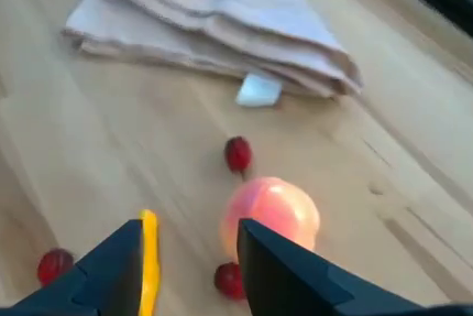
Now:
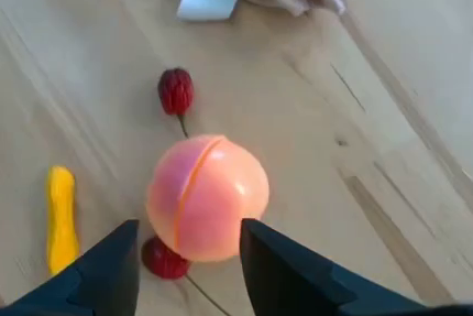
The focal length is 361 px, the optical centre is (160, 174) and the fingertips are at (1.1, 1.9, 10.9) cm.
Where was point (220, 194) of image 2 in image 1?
[279, 217]
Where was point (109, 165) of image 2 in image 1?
[186, 211]
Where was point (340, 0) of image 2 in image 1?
[355, 85]
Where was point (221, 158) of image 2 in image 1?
[279, 190]
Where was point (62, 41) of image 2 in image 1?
[150, 124]
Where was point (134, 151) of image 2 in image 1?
[205, 199]
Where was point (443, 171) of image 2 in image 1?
[471, 214]
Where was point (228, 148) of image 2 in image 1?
[283, 184]
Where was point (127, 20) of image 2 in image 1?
[199, 108]
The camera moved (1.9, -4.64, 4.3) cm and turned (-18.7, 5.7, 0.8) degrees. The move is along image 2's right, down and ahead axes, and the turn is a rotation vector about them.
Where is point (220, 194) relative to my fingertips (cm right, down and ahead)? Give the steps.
Same point in image 1: (279, 217)
Lens distortion: small
With the camera's turn undone = (279, 217) rotated by (18.7, -5.7, -0.8) degrees = (241, 97)
Disparity in y = 97 - 194 = -97 px
Pixels from centre = 97 - 174 = -77 px
Depth = (focal length * move down - pixels from centre * move ahead) / disparity = (361 * (-4.64) - (-77) * 4.3) / (-97) = (-1675.04 - (-331.1)) / (-97) = -1343.94 / (-97) = 13.9 cm
Right of the camera = (x - centre x) * depth / focal length = (220 - 160) * 13.9 / 361 = 2.3 cm
Down from the camera = (y - centre y) * depth / focal length = (194 - 174) * 13.9 / 361 = 0.8 cm
From the fingertips = (right, down, depth) - fingertips = (2.3, 0.8, 13.9) - (1.1, 1.9, 10.9) = (1.2, -1.1, 3.0) cm
Between the fingers? no
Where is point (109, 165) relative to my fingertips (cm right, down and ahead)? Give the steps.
Same point in image 1: (186, 211)
Lens distortion: small
With the camera's turn undone = (186, 211) rotated by (18.7, -5.7, -0.8) degrees = (150, 91)
Disparity in y = 91 - 165 = -74 px
Pixels from centre = 91 - 174 = -83 px
Depth = (focal length * move down - pixels from centre * move ahead) / disparity = (361 * (-4.64) - (-83) * 4.3) / (-74) = (-1675.04 - (-356.9)) / (-74) = -1318.14 / (-74) = 17.8 cm
Right of the camera = (x - centre x) * depth / focal length = (109 - 160) * 17.8 / 361 = -2.5 cm
Down from the camera = (y - centre y) * depth / focal length = (165 - 174) * 17.8 / 361 = -0.4 cm
From the fingertips = (right, down, depth) - fingertips = (-2.5, -0.4, 17.8) - (1.1, 1.9, 10.9) = (-3.6, -2.3, 6.9) cm
Between the fingers? no
